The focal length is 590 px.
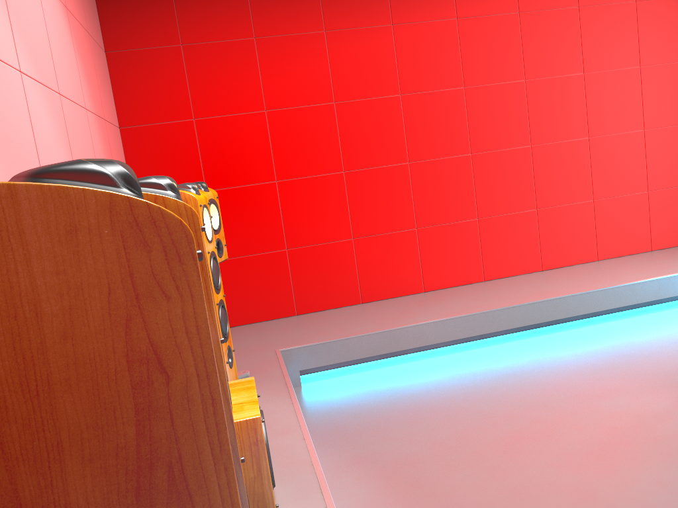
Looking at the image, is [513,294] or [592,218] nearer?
[513,294]

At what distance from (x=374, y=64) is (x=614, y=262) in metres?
2.45

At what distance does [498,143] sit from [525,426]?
248 cm

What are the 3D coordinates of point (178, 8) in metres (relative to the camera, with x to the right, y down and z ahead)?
(-1.08, -1.65, 3.96)

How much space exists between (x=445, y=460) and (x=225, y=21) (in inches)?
124

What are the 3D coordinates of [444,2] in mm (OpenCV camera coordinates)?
(775, -1844, 4308)

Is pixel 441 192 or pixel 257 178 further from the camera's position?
pixel 441 192

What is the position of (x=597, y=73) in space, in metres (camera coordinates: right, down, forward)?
(2.03, -1.42, 4.61)

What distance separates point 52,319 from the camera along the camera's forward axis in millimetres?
410

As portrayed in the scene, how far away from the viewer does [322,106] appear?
13.9 feet

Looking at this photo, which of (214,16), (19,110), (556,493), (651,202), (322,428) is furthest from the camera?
(651,202)

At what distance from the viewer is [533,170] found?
15.1 feet

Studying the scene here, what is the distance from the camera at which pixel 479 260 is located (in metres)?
4.59

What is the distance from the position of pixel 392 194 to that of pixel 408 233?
0.32 metres

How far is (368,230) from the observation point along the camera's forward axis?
14.4 ft

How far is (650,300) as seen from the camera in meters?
4.01

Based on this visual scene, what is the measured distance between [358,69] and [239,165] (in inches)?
43.5

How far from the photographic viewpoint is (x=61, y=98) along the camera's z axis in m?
2.53

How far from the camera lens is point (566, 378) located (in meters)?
3.16

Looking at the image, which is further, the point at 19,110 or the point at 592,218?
the point at 592,218

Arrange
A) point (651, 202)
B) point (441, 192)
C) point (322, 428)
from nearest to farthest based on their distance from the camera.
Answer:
point (322, 428)
point (441, 192)
point (651, 202)

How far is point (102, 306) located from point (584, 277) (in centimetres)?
435

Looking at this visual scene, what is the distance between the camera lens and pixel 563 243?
472cm
